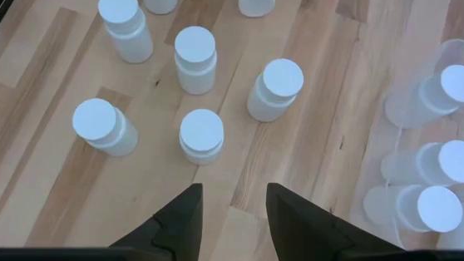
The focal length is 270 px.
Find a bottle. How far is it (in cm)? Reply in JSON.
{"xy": [120, 12], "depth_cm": 24.0}
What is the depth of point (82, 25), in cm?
31.3
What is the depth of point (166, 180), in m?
0.281
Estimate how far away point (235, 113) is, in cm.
29.8
